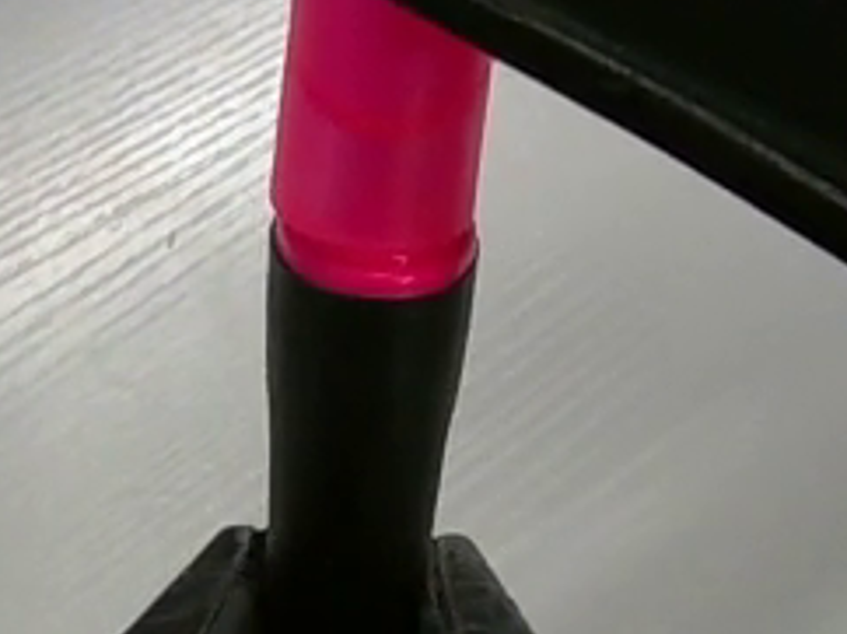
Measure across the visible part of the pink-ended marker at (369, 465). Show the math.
Real size ≈ 1.5 cm
Opposite edges: (269, 457), (440, 471)
Apparent size = sqrt((440 - 269)^2 + (471 - 457)^2) = 172 px
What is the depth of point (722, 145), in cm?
8.7
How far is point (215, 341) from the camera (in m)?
0.303
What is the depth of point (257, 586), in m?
0.124
